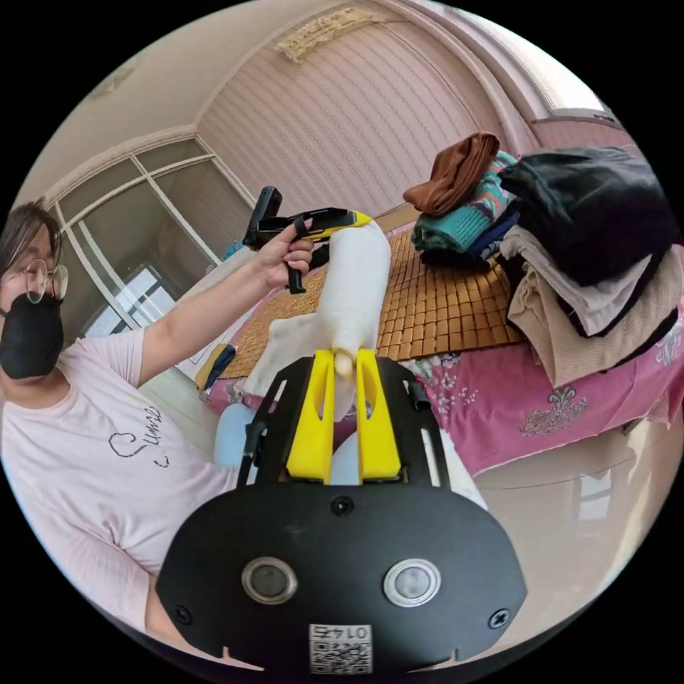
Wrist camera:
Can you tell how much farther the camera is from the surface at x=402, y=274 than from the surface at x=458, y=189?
Approx. 30.6 cm.
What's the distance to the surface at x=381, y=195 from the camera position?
Approx. 166.8 cm.
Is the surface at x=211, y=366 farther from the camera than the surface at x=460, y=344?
Yes.
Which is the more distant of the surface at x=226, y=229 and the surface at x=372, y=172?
The surface at x=226, y=229.
